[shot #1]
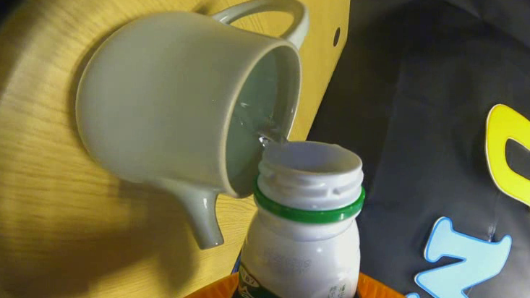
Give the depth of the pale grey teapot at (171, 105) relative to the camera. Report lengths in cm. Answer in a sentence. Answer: Measured from the camera, the pale grey teapot at (171, 105) is 6.0 centimeters away.
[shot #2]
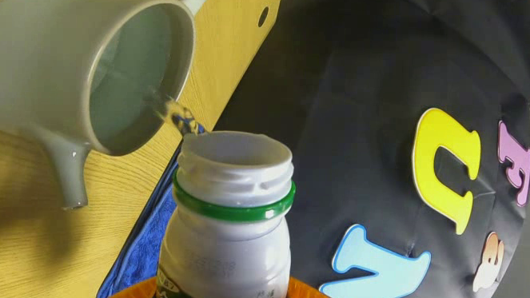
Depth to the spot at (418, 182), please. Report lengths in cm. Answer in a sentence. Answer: From where the picture was taken, the spot at (418, 182) is about 55.5 centimeters away.
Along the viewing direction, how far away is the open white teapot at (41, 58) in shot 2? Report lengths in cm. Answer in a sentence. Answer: The depth of the open white teapot at (41, 58) in shot 2 is 4.6 centimeters.
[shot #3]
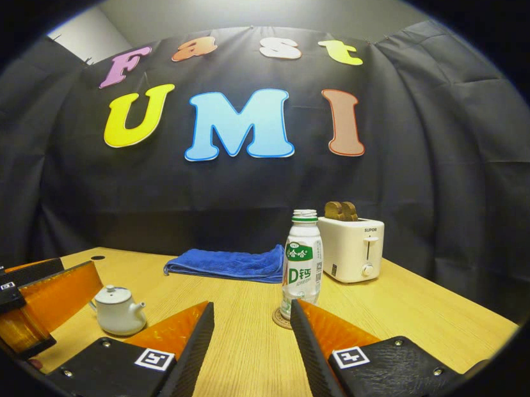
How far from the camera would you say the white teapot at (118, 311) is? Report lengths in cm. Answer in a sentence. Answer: The depth at the white teapot at (118, 311) is 17.3 centimeters.
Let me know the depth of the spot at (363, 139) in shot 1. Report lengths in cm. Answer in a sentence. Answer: Measured from the camera, the spot at (363, 139) in shot 1 is 54.3 centimeters away.
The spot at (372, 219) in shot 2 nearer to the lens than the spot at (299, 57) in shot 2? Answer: Yes.
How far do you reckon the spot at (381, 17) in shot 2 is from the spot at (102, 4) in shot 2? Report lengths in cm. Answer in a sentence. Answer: Going straight from the spot at (381, 17) in shot 2 to the spot at (102, 4) in shot 2 covers 99.9 centimeters.
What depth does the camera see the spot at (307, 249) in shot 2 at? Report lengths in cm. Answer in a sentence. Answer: The distance from the camera to the spot at (307, 249) in shot 2 is 48.7 centimeters.
